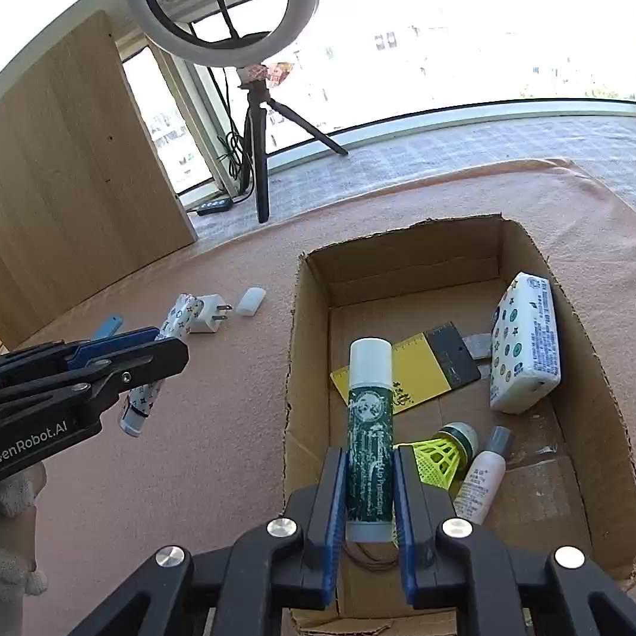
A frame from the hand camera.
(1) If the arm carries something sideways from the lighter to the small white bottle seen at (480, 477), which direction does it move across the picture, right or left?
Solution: right
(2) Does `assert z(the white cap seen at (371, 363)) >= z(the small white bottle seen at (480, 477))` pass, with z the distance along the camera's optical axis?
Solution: no
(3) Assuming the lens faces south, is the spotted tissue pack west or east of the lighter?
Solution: west
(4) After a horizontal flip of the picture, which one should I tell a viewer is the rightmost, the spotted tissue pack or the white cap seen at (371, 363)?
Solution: the white cap
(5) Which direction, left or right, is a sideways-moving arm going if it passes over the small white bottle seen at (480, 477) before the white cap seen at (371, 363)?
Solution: left
